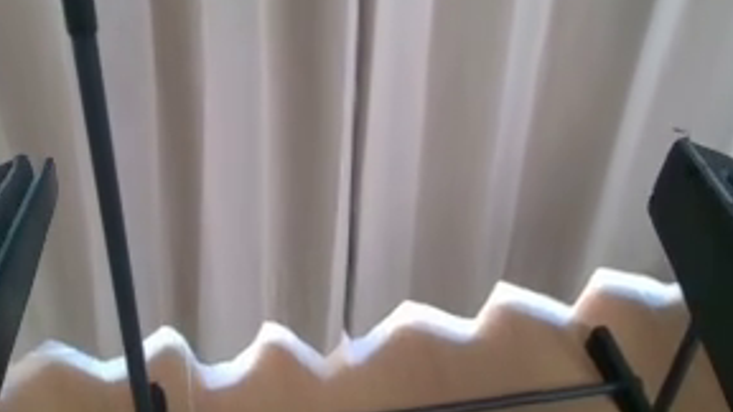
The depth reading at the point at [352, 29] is 1.053 metres.
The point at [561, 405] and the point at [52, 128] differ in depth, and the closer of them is the point at [52, 128].
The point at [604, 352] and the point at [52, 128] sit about 0.969 metres from each other.
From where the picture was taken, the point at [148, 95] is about 1.089 metres away.
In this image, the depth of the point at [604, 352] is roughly 1.456 metres.
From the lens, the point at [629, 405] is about 1.380 metres away.
